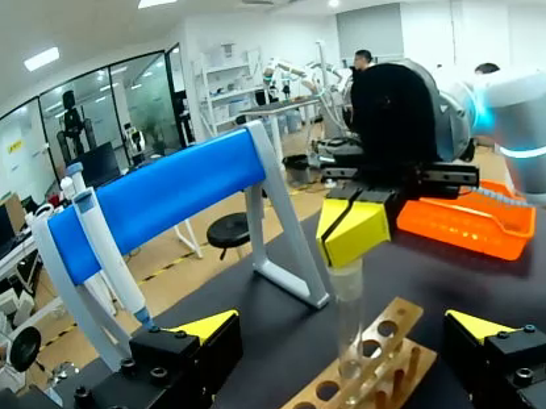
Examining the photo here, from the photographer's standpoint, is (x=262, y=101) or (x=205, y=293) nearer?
(x=205, y=293)

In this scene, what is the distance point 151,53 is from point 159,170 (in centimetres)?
583.4

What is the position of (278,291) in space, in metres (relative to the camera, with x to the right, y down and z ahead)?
(0.005, 0.144, 0.453)

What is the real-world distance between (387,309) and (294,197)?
231.2cm

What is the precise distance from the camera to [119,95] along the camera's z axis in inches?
183.67

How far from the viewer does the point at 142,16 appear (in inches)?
126.36

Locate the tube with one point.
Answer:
[351,325]

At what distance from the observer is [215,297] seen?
472mm

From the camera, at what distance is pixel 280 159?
10.576 ft

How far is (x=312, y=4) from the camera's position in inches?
170.75

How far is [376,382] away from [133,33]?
5.524 m

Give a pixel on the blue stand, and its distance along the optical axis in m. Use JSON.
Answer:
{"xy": [175, 193], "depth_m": 0.288}

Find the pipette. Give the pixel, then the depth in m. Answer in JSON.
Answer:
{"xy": [104, 241], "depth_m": 0.218}

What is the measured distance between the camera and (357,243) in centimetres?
15.5

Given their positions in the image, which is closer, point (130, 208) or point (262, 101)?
point (130, 208)

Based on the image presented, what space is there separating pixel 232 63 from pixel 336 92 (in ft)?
7.821

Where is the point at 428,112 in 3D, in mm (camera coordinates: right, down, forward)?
(109, -69, 172)

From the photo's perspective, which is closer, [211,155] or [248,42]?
[211,155]

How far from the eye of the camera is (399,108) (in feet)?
0.608

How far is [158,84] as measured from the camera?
510.9cm
